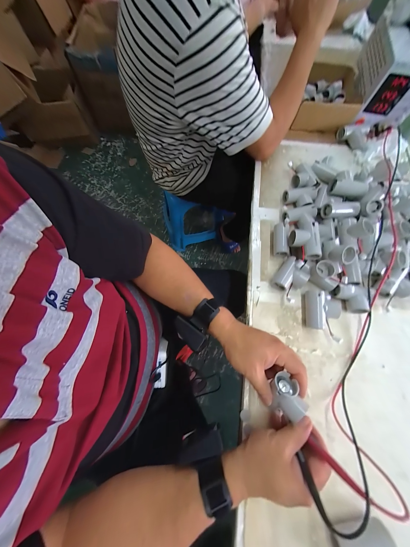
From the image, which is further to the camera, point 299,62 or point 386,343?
point 299,62

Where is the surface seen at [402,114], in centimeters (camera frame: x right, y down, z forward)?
(55.3, -44.4, 49.9)

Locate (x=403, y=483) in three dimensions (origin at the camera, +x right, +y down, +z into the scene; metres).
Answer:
(0.318, 0.336, 0.286)

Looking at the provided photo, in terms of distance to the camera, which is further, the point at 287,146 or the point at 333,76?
the point at 333,76

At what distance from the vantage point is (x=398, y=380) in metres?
0.335

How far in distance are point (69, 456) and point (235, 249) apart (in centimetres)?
112.7

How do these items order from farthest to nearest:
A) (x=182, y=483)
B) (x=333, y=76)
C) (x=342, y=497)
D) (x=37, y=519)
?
(x=333, y=76) → (x=342, y=497) → (x=182, y=483) → (x=37, y=519)

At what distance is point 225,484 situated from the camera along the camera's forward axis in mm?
233

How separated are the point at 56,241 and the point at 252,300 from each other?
337 millimetres

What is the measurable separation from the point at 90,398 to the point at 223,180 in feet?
2.660

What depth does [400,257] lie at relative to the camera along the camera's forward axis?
0.370 m

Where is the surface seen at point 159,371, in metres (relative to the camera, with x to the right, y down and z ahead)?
(-0.087, 0.184, 0.338)

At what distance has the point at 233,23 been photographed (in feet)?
0.951

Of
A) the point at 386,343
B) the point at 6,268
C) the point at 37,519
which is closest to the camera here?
the point at 6,268

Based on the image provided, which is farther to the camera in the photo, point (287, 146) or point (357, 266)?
point (287, 146)

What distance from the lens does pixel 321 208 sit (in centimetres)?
42.5

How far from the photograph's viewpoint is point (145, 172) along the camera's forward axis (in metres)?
1.490

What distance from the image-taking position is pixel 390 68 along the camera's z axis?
433 mm

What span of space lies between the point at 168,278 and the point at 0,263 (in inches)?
8.07

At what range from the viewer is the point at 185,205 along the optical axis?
897mm

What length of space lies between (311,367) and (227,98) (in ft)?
1.838

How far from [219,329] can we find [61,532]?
0.970 feet

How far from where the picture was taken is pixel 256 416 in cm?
31.3
